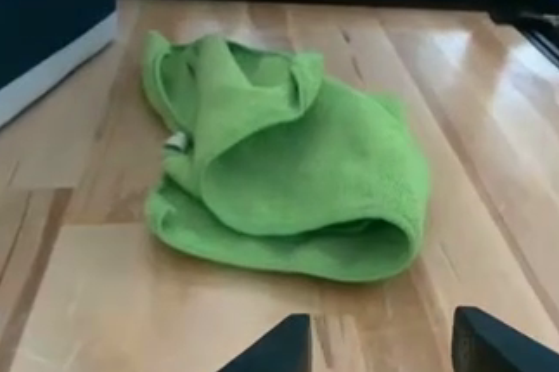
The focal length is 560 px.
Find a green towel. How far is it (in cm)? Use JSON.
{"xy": [291, 192], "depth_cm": 26.5}
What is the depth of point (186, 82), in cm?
34.2
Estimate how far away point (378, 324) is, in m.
0.249
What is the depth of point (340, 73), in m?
0.444
